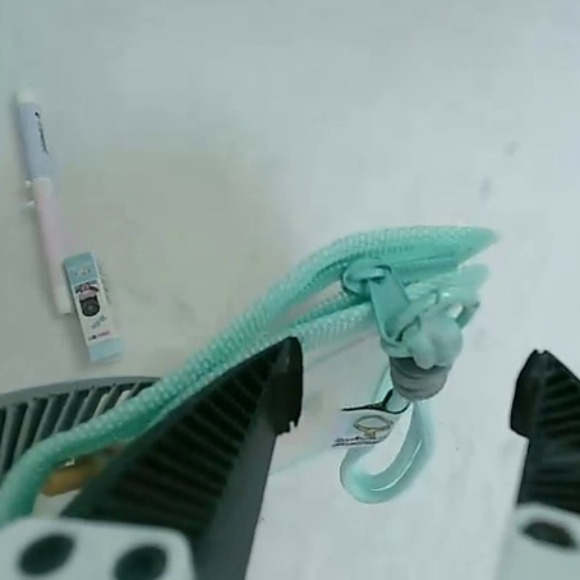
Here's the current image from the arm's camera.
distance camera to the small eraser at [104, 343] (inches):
12
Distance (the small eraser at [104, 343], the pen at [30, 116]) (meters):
0.14
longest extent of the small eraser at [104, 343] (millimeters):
61
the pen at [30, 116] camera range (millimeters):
330
